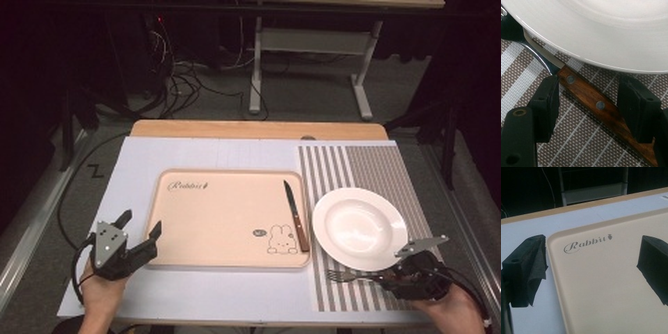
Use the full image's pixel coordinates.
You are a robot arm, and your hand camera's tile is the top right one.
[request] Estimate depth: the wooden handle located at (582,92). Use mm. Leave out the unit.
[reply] 111
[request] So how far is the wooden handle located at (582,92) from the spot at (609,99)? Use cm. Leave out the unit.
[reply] 2.1
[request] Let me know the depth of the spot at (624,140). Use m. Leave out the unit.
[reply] 0.096
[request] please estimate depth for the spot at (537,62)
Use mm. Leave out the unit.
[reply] 117
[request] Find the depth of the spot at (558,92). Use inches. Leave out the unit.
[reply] 3.5
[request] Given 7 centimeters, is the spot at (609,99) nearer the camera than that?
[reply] No.
